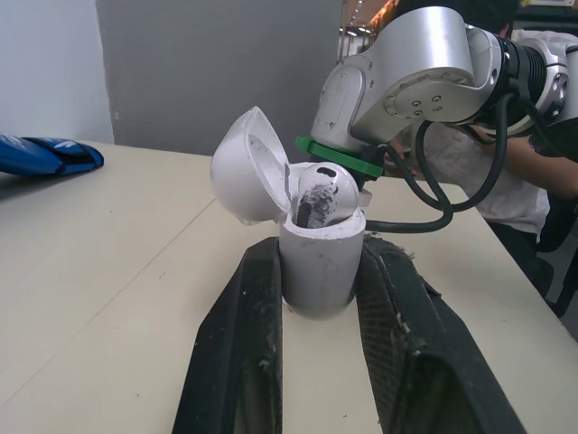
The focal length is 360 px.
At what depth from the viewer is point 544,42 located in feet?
0.797

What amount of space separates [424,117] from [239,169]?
0.662ft

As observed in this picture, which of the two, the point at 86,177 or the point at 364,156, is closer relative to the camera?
the point at 364,156

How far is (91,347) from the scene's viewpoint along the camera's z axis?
0.256m

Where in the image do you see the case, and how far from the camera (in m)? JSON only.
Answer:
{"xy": [320, 263], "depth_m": 0.077}

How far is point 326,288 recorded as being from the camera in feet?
0.264

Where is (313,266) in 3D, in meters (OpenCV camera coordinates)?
(0.005, 0.010, 0.078)

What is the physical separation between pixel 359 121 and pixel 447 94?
0.056m

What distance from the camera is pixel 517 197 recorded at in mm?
893

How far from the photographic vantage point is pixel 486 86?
21.9 centimetres

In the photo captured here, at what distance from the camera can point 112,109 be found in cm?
82.5

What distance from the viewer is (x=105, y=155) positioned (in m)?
0.673

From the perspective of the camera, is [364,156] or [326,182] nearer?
[326,182]

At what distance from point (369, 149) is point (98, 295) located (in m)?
0.256

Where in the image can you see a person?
[507, 182]

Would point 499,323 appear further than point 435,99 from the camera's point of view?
Yes

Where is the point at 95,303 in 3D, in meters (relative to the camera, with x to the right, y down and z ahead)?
(-0.163, 0.071, 0.298)

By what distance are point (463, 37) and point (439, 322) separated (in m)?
0.208

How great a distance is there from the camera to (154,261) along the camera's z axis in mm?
359
